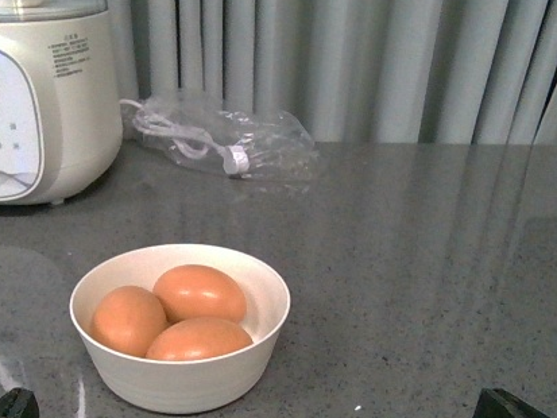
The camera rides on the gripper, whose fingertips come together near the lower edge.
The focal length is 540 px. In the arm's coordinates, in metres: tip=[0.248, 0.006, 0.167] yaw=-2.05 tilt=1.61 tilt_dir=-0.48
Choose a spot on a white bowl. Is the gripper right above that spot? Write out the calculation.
White bowl: pixel (181, 379)
Spot straight below the gripper: below the image
Offset right in the image ≈ -0.021 m
Offset up in the image ≈ 0.122 m
Image right, in the arm's axes = (cos(yaw), sin(yaw)) = (cos(-2.05), sin(-2.05)) = (-0.461, -0.887)
Image up, in the arm's axes = (-sin(yaw), cos(yaw)) = (0.887, -0.461)
Move = offset right × image right + offset up × image up = -0.021 × (-0.461, -0.887) + 0.122 × (0.887, -0.461) = (0.118, -0.038) m
New position = tip + move = (0.248, 0.006) + (0.118, -0.038) = (0.366, -0.032) m
Length of the move = √(0.118² + (-0.038)²) = 0.124 m
Lined up (within 0.02 m)? 0.124 ≥ 0.02, so no
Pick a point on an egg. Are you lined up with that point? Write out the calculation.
Egg: pixel (197, 291)
Spot straight below the gripper: below the image
Offset right in the image ≈ -0.014 m
Offset up in the image ≈ 0.193 m
Image right, in the arm's axes = (cos(yaw), sin(yaw)) = (cos(-2.05), sin(-2.05)) = (-0.461, -0.887)
Image up, in the arm's axes = (-sin(yaw), cos(yaw)) = (0.887, -0.461)
Move = offset right × image right + offset up × image up = -0.014 × (-0.461, -0.887) + 0.193 × (0.887, -0.461) = (0.178, -0.077) m
New position = tip + move = (0.248, 0.006) + (0.178, -0.077) = (0.426, -0.071) m
Length of the move = √(0.178² + (-0.077)²) = 0.194 m
Lined up (within 0.02 m)? 0.194 ≥ 0.02, so no
